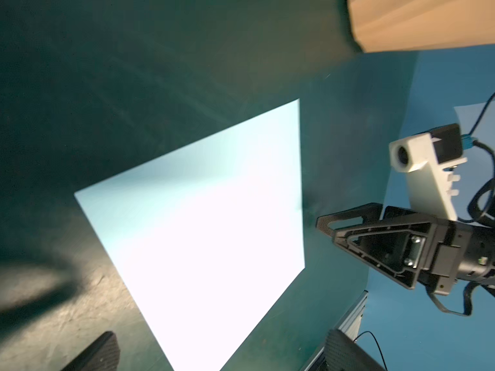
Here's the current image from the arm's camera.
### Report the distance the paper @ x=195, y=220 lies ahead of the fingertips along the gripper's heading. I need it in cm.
Around 6.5cm.

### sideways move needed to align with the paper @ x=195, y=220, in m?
Left by 0.019m.

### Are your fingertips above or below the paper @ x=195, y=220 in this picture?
Below.

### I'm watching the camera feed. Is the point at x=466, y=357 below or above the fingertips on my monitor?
Below.

